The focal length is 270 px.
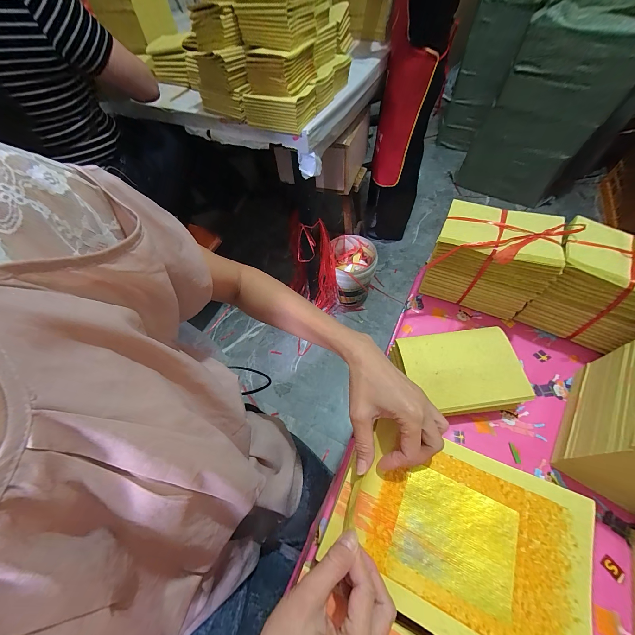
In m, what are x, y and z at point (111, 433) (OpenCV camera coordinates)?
(-0.127, 0.071, 0.167)

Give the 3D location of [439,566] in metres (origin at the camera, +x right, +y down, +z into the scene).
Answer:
(0.117, 0.239, 0.260)

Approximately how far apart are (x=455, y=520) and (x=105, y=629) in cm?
29.6

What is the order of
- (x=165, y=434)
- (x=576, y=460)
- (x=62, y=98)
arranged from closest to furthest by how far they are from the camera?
1. (x=165, y=434)
2. (x=576, y=460)
3. (x=62, y=98)

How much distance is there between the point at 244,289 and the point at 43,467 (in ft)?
0.837

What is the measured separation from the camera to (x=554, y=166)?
1.415 m

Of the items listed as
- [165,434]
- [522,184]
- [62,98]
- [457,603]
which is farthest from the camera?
[522,184]

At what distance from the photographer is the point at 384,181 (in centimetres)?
129.5

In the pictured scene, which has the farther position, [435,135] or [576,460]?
[435,135]

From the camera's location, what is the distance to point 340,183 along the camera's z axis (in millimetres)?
1099

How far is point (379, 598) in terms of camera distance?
8.98 inches

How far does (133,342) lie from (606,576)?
0.547 metres

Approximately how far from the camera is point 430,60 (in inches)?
37.22

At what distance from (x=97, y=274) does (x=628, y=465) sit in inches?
20.79

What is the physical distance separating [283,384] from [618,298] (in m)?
1.070

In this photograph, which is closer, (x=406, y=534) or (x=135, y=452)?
(x=135, y=452)

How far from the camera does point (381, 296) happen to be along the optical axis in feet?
4.694

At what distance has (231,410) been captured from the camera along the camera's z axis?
0.318 metres

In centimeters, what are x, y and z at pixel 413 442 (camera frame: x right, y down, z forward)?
(9.4, 12.3, 26.5)

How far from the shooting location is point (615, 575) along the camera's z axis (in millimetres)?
305

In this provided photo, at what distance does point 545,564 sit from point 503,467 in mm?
80

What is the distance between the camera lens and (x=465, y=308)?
0.490 meters

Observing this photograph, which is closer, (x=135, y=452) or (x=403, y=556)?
(x=135, y=452)
